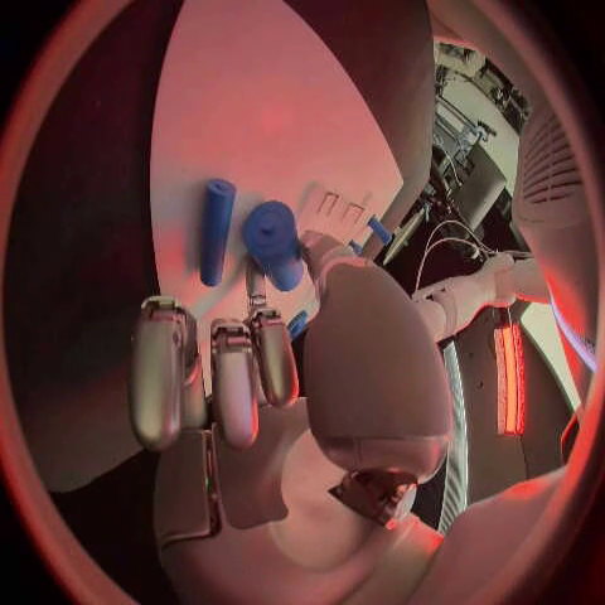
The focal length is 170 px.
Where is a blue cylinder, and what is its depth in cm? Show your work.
Pixel: (216, 232)
Endpoints: (205, 286), (221, 181)
Apparent size = sqrt((221 - 205)**2 + (286 - 181)**2) = 106 px
Real size ~ 4.8 cm
Depth = focal length * real size / apparent size = 170 * 4.8 / 106 = 7.7 cm
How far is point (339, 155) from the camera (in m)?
0.114
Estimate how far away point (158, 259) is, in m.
0.071
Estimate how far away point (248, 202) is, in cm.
9.3
